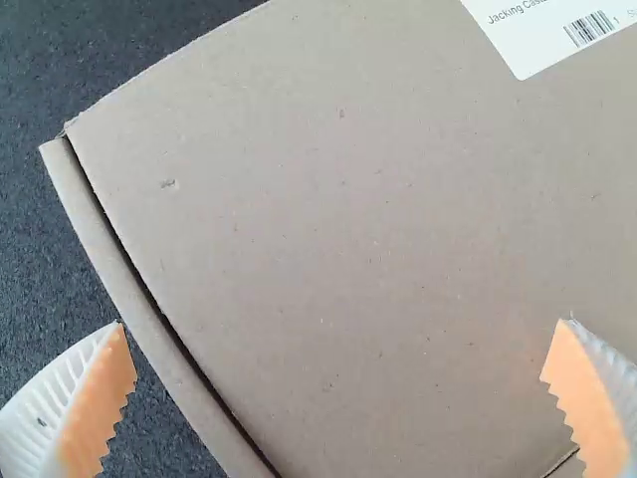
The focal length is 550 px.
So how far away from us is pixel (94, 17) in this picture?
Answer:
Roughly 20.0 cm.
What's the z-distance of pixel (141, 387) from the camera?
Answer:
Roughly 17.7 cm.
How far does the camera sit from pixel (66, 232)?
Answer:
Roughly 18.4 cm.
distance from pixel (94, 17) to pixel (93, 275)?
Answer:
Roughly 11.6 cm.
